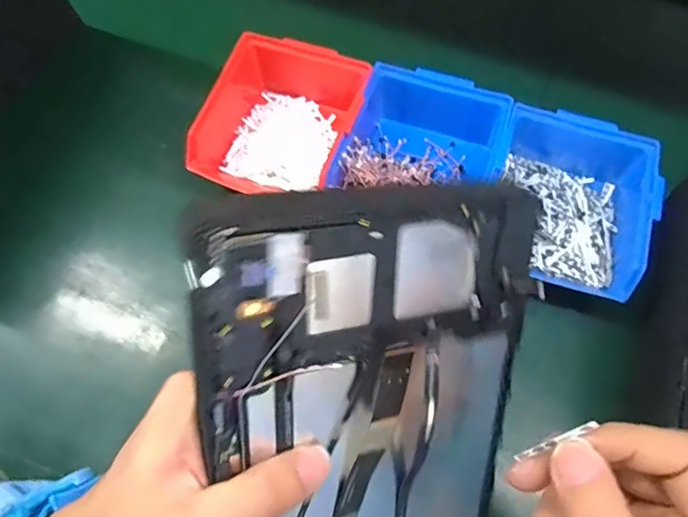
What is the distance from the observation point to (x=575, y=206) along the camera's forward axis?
0.428 meters

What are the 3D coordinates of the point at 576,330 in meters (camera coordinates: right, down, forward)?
(0.180, 0.055, 0.388)

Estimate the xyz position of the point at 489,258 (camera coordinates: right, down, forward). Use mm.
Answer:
(64, 0, 224)

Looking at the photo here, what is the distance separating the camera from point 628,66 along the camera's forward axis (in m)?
1.037

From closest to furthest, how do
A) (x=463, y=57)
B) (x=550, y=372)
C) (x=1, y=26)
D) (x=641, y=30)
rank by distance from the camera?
(x=550, y=372)
(x=1, y=26)
(x=641, y=30)
(x=463, y=57)

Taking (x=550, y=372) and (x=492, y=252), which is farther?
(x=550, y=372)

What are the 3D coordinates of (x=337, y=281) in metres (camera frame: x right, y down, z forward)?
(-0.002, 0.009, 0.196)

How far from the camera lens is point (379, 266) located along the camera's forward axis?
0.206 meters

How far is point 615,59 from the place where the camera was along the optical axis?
103.5 centimetres

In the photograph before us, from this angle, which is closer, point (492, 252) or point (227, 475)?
point (227, 475)

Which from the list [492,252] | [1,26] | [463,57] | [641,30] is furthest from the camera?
[463,57]

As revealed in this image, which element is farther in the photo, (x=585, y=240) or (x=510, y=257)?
(x=585, y=240)

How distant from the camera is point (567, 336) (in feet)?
1.279

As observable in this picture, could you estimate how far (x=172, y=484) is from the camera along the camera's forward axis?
0.692 feet

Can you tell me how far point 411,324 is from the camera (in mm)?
222

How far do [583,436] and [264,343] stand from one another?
0.124 m

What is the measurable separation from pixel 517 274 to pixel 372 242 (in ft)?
0.265

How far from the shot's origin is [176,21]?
0.694 m

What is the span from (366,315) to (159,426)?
0.097 meters

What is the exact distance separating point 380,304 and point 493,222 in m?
0.060

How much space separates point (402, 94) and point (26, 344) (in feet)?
1.226

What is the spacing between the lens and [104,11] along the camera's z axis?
25.77 inches

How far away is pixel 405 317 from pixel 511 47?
1.029 meters
